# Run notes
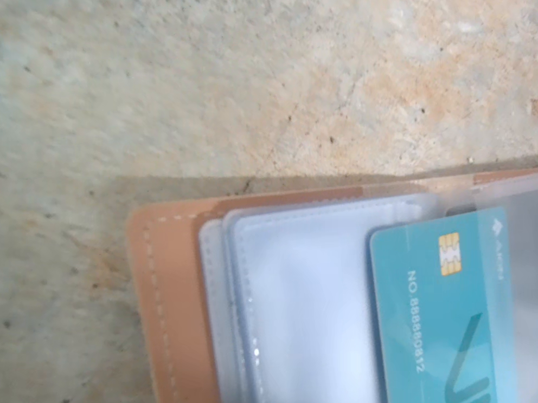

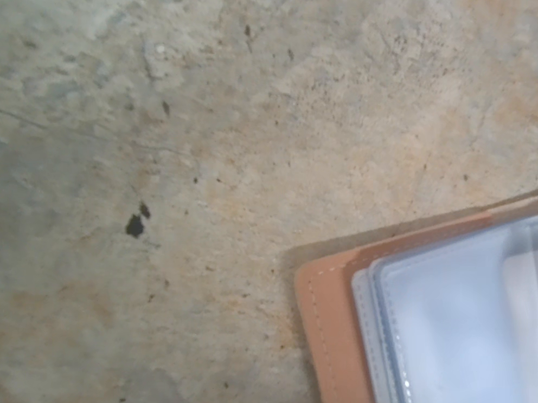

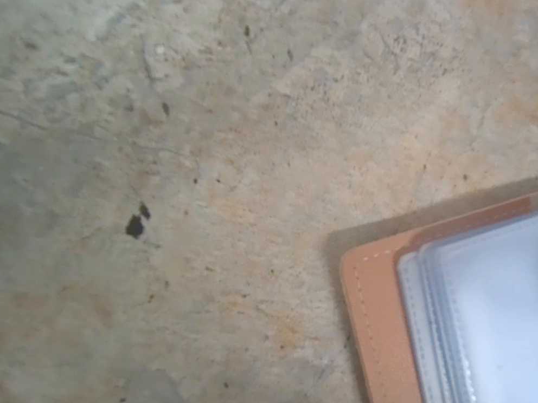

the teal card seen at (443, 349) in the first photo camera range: 93 mm
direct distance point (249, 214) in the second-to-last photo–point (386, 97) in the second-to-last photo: 44 mm
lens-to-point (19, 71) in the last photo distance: 91 mm
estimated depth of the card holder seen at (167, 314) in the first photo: 82 mm
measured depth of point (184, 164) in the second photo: 89 mm
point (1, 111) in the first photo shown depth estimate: 81 mm
